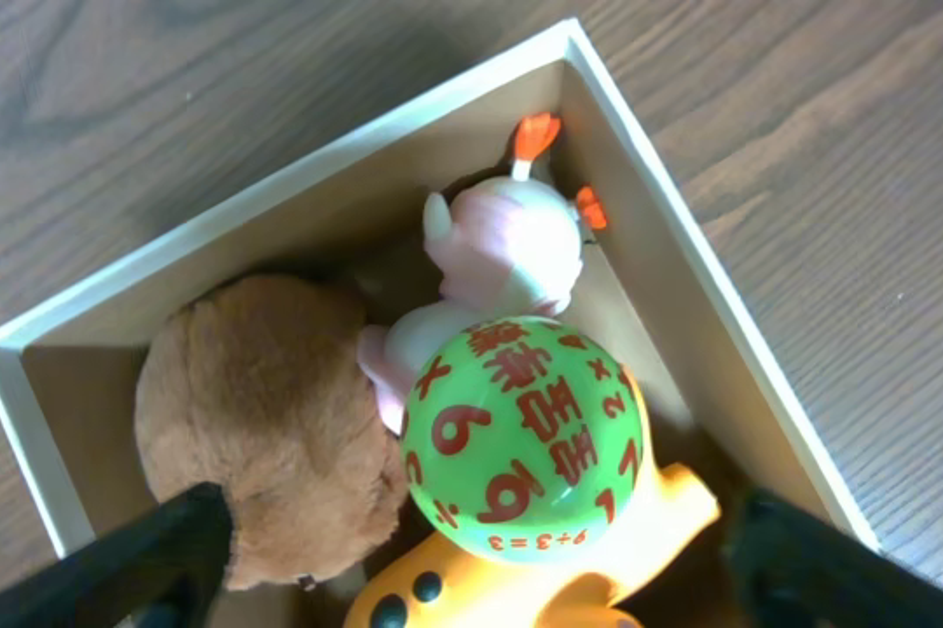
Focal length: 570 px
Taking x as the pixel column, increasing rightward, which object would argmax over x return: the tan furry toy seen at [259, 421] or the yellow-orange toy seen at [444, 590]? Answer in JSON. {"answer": "the yellow-orange toy"}
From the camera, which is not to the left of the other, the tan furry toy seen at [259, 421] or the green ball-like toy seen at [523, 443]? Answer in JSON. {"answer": "the green ball-like toy"}
